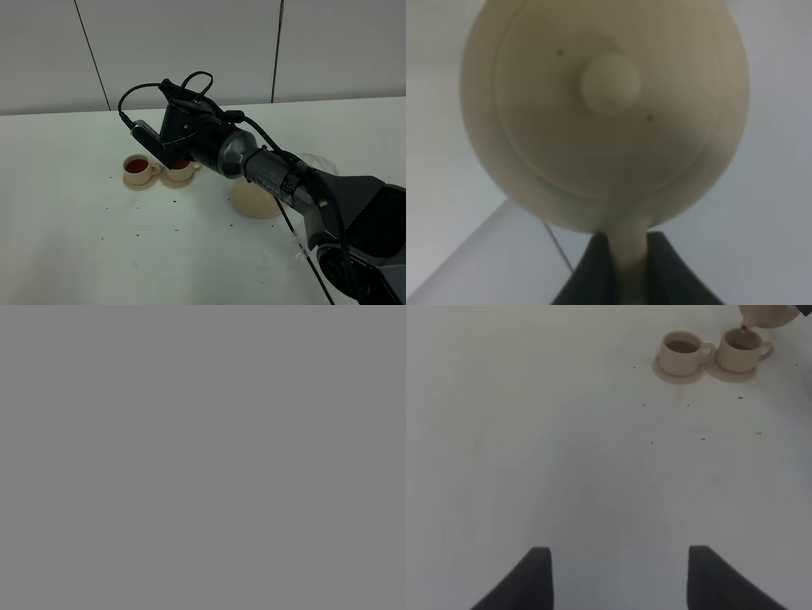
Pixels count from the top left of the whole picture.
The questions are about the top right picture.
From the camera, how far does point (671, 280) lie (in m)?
0.087

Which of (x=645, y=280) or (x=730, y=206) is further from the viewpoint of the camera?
(x=730, y=206)

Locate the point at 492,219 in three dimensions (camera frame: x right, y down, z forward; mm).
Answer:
(-114, 64, 376)

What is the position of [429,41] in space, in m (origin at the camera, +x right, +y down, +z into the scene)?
(-0.091, -0.056, 0.195)

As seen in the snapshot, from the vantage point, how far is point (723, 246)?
33.3cm

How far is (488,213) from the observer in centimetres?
38.2

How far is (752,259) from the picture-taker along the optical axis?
1.069 ft

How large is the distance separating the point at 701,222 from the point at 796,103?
12.2cm

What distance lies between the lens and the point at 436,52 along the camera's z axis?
203 millimetres

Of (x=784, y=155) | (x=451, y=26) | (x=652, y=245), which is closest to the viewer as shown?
(x=652, y=245)

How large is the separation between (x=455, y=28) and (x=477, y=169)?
147 mm

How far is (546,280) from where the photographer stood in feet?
1.191

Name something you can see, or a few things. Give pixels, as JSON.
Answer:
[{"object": "teapot", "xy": [606, 107]}]

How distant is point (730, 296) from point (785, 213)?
86 millimetres

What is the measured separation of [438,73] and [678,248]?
241 millimetres

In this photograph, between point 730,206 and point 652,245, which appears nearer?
point 652,245

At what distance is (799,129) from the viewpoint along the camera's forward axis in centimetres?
30.2

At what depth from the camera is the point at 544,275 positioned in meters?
0.364
